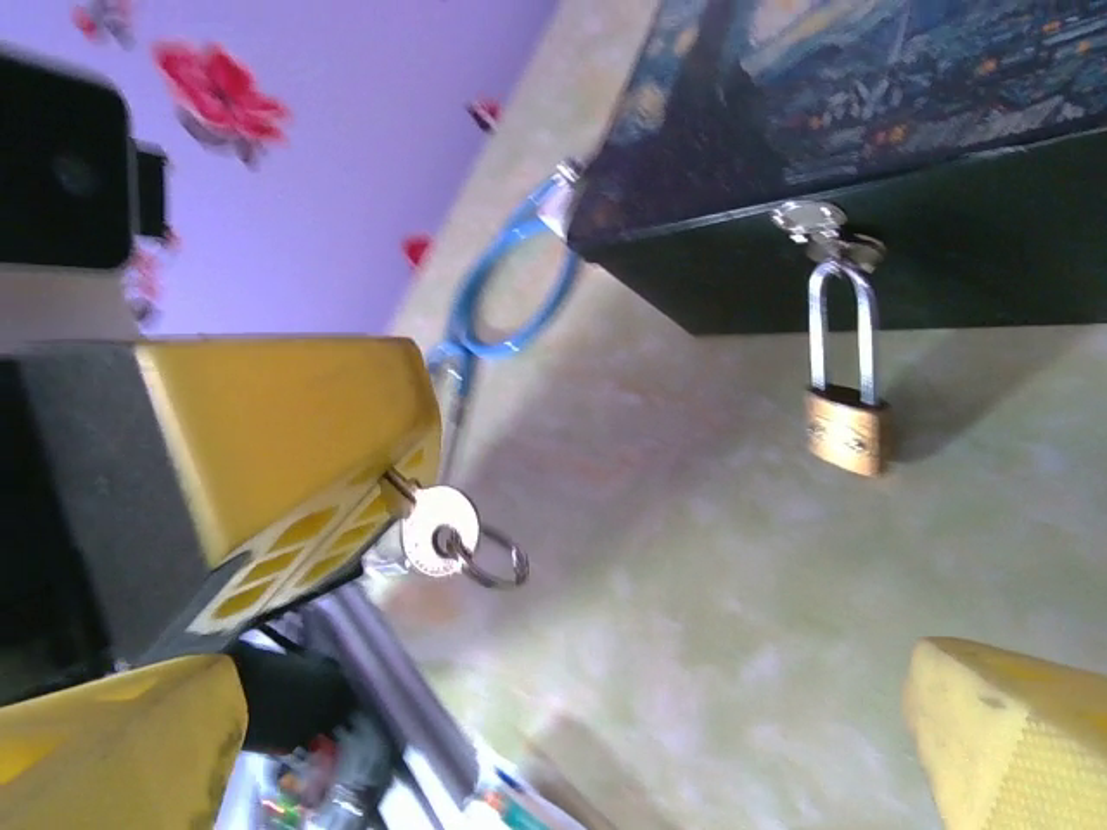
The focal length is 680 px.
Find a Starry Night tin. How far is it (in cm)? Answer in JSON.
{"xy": [940, 120], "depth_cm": 16.8}
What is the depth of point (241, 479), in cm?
9.5
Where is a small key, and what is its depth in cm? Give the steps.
Pixel: (440, 510)
Opposite edges: (400, 528), (476, 510)
Size in the image = √((476 - 400)² + (528 - 510)²) = 78 px
Physical size ≈ 1.4 cm
Distance from the camera = focal length × physical size / size in the image = 680 × 1.4 / 78 = 12.2 cm
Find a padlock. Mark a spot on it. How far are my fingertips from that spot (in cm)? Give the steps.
Where the fingertips would meet: pixel (571, 679), depth ≈ 9.3 cm
Padlock: pixel (848, 419), depth ≈ 22.5 cm
Ahead = object depth - fingertip depth = 22.5 - 9.3 = 13.2 cm
Right of the fingertips ≈ 9.5 cm
Down from the fingertips ≈ -3.5 cm
Distance = √(ahead² + right² + down²) = √(13.2² + 9.5² + (-3.5)²) = 16.6 cm
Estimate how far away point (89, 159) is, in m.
0.142
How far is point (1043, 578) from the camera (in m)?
0.185
